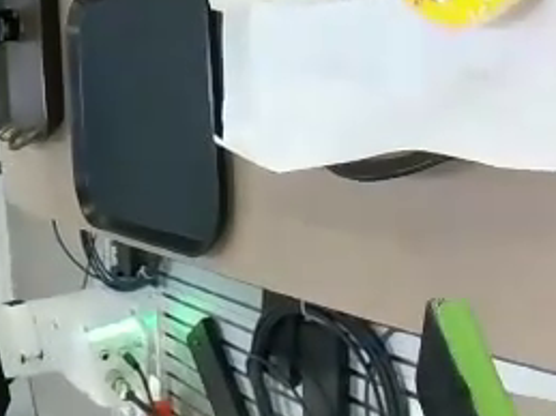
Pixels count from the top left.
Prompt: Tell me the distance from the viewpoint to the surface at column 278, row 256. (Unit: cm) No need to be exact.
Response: 56 cm

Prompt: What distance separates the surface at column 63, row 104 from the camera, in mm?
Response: 829 mm

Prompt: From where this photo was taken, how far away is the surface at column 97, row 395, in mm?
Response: 1034 mm

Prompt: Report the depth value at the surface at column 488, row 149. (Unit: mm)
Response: 337 mm

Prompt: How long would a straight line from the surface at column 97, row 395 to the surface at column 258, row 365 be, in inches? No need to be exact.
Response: 13 in

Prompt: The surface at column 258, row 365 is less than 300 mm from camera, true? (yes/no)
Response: no

